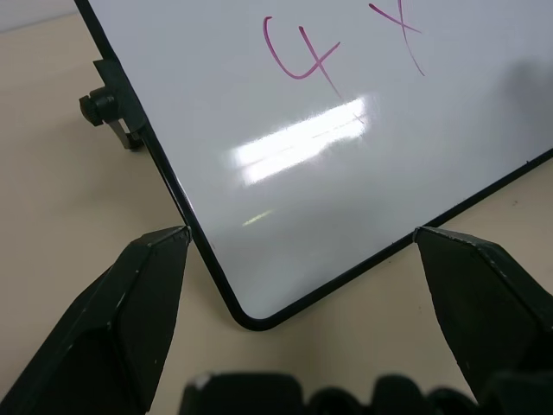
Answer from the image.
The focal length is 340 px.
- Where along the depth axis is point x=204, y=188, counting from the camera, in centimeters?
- Somewhere near 13.2 centimeters.
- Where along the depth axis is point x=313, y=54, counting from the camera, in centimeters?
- Somewhere near 15.1 centimeters.
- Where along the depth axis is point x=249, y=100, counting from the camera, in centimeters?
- Somewhere near 14.1 centimeters.
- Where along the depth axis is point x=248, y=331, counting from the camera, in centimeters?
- Somewhere near 14.8 centimeters.
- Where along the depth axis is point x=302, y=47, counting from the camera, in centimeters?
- Somewhere near 15.0 centimeters.
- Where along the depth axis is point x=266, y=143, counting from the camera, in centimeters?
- Somewhere near 14.2 centimeters.
